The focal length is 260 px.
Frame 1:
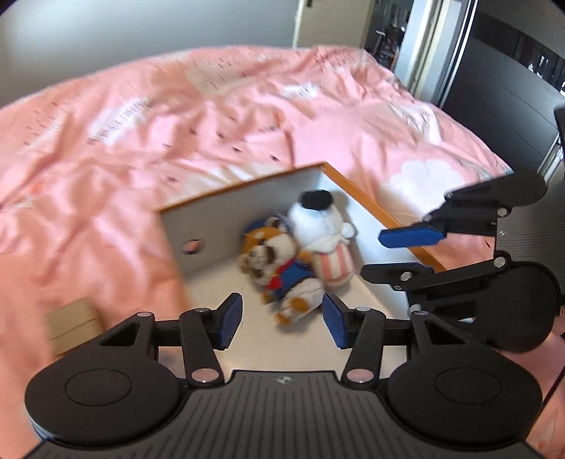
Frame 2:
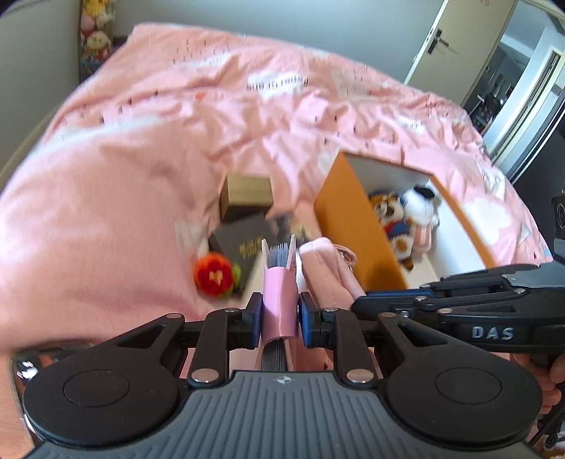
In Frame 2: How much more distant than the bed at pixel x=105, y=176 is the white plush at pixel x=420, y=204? 21.2 cm.
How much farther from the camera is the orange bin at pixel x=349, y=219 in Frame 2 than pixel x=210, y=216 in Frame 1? 5.5 cm.
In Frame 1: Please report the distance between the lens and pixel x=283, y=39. 161.8 cm.
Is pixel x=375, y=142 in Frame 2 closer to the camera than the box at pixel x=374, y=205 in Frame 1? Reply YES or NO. NO.
